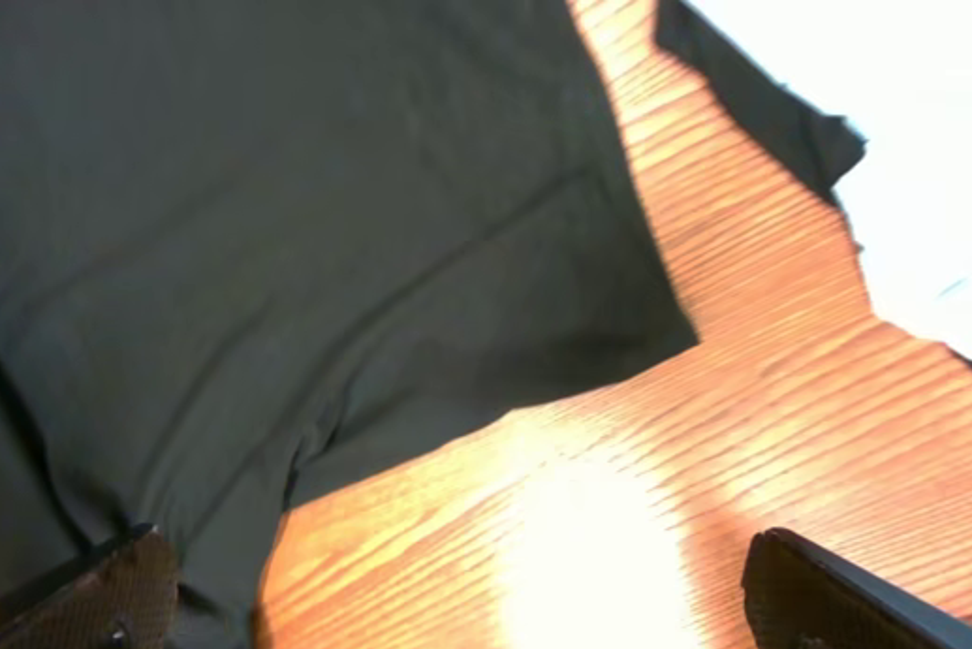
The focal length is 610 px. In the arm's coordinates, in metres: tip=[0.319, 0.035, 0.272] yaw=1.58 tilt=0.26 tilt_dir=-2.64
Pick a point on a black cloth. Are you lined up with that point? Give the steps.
Black cloth: at (258, 237)
Spot straight below the gripper: (520, 302)
Offset right in the image ≈ -0.167 m
Offset up in the image ≈ 0.037 m
Image right, in the arm's axes = (cos(yaw), sin(yaw)) = (cos(1.58), sin(1.58)) = (-0.009, 1.000)
Image up, in the arm's axes = (-sin(yaw), cos(yaw)) = (-1.000, -0.009)
Move = offset right × image right + offset up × image up = -0.167 × (-0.009, 1.000) + 0.037 × (-1.000, -0.009) = (-0.035, -0.167) m
New position = tip + move = (0.319, 0.035) + (-0.035, -0.167) = (0.284, -0.132) m
Distance to move = √((-0.035)² + (-0.167)²) = 0.171 m
Lined up (within 0.02 m)? 0.171 ≥ 0.02, so no
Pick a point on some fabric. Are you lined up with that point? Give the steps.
Fabric: at (942, 76)
Spot straight below the gripper: (520, 302)
Offset right in the image ≈ 0.205 m
Offset up in the image ≈ 0.119 m
Image right, in the arm's axes = (cos(yaw), sin(yaw)) = (cos(1.58), sin(1.58)) = (-0.009, 1.000)
Image up, in the arm's axes = (-sin(yaw), cos(yaw)) = (-1.000, -0.009)
Move = offset right × image right + offset up × image up = 0.205 × (-0.009, 1.000) + 0.119 × (-1.000, -0.009) = (-0.121, 0.204) m
New position = tip + move = (0.319, 0.035) + (-0.121, 0.204) = (0.198, 0.239) m
Distance to move = √((-0.121)² + 0.204²) = 0.237 m
Lined up (within 0.02 m)? 0.237 ≥ 0.02, so no
